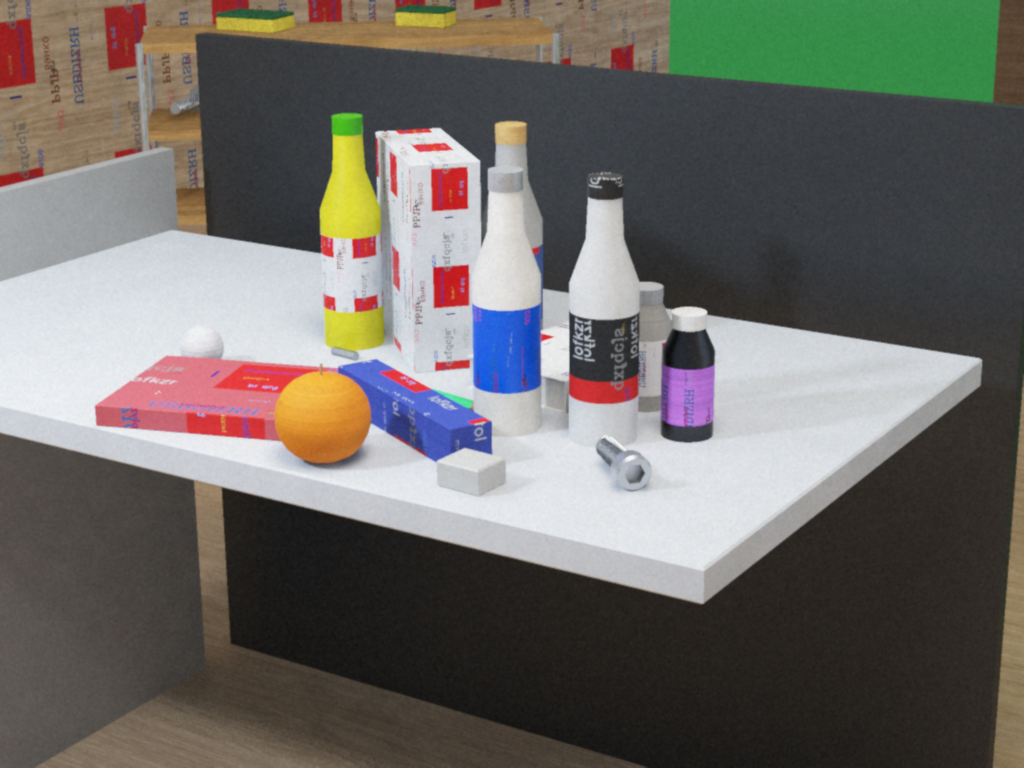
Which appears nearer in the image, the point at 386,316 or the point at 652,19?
the point at 386,316

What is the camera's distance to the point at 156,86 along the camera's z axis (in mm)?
5030

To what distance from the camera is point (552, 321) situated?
2.035m

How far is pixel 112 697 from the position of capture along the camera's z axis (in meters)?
2.482

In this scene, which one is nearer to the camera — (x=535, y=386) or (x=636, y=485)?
(x=636, y=485)

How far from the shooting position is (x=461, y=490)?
1.567 meters

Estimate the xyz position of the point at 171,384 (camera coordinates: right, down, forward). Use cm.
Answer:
(-31.2, 0.0, 177.7)

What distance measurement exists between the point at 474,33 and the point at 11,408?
5.322 feet

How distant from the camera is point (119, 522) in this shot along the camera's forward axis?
2440 millimetres

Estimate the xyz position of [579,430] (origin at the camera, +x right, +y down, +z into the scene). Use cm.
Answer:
(5.8, 4.0, 167.0)

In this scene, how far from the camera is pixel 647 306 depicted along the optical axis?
1.733m

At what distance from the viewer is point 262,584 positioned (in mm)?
2641

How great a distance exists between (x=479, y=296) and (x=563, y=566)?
286mm

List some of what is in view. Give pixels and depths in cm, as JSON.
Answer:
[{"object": "box", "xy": [202, 397], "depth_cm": 174.1}]

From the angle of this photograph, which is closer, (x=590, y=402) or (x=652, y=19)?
(x=590, y=402)

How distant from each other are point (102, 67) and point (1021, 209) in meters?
3.383

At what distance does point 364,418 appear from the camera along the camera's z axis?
5.305 feet

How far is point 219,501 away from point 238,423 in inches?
61.17
